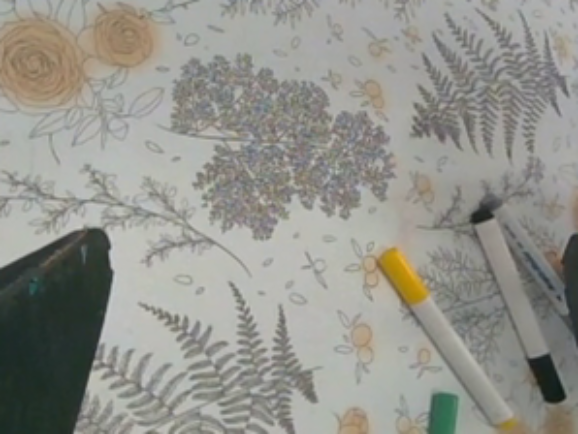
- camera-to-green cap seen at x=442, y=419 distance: 40 centimeters
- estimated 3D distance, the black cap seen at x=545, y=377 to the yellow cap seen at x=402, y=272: 12 centimeters
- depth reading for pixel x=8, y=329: 11 centimeters
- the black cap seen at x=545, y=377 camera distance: 45 centimeters
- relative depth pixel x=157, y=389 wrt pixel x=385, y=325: -7 centimeters
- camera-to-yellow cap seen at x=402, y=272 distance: 40 centimeters
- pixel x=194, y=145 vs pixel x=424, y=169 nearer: Pixel x=194, y=145
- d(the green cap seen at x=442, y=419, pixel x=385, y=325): 6 centimeters
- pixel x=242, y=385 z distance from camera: 35 centimeters
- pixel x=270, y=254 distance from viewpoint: 37 centimeters
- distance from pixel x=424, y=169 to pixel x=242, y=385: 16 centimeters
